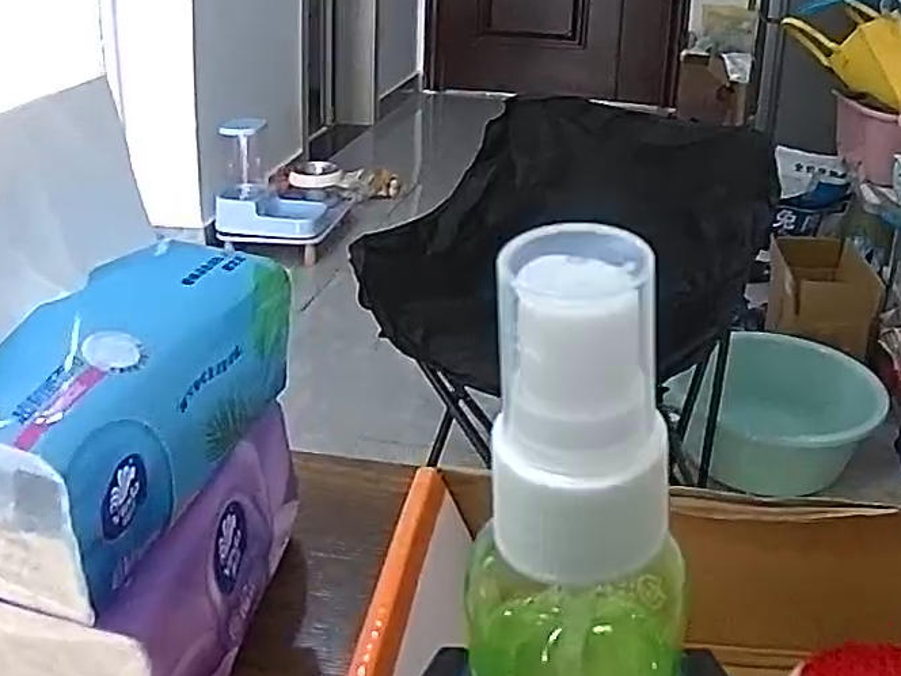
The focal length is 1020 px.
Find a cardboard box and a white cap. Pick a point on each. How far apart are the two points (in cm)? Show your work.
Cardboard box: at (828, 299), depth ≈ 202.9 cm
White cap: at (580, 433), depth ≈ 10.9 cm
Offset across the image ≈ 57.3 cm
Depth offset = 202.9 - 10.9 = 192.0 cm
Straight-line distance = sqrt(offset across the image^2 + depth offset^2) = sqrt(57.3^2 + 192.0^2) = 200.4 cm
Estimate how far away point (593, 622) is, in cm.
12.0
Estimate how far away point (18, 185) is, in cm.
24.9
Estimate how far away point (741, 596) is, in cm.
32.5
